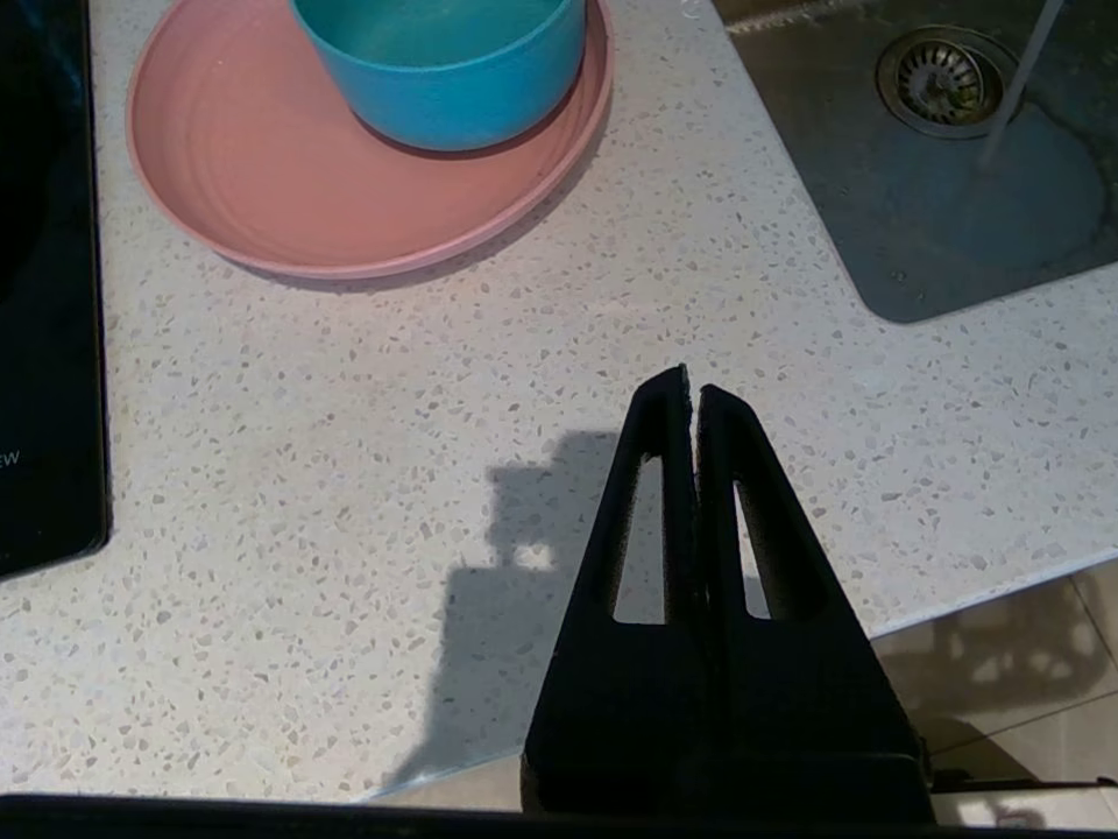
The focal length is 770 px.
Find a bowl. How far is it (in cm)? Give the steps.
Location: (452, 71)
Edge pixels: (330, 75), (575, 75)
Size in pixels = 575 - 330 = 245 px
True size ≈ 9.5 cm
Distance = focal length * true size / size in pixels = 770 * 9.5 / 245 = 29.9 cm
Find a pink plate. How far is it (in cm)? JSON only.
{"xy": [317, 202], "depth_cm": 31.4}
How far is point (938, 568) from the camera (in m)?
0.252
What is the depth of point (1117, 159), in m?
0.309
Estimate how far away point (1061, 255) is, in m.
0.294
